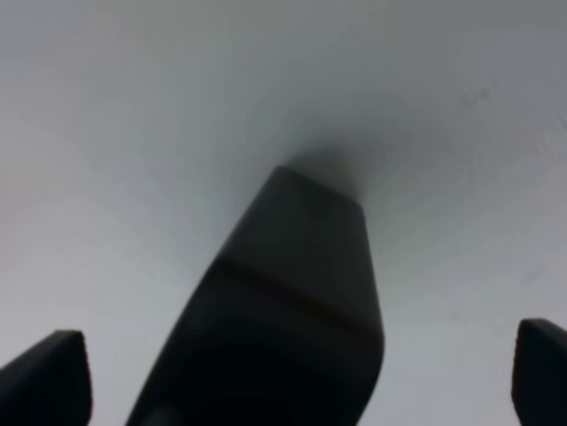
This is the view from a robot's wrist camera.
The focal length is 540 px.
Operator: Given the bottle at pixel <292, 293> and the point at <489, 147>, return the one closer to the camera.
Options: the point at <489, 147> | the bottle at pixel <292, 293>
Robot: the bottle at pixel <292, 293>
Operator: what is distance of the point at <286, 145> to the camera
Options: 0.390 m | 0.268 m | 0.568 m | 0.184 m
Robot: 0.184 m
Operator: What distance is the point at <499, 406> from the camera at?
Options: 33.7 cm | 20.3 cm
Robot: 20.3 cm
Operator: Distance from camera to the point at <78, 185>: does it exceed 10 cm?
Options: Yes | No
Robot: Yes
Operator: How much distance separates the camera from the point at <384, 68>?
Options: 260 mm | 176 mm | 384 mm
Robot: 176 mm
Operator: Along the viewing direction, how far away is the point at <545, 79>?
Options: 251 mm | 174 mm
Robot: 174 mm
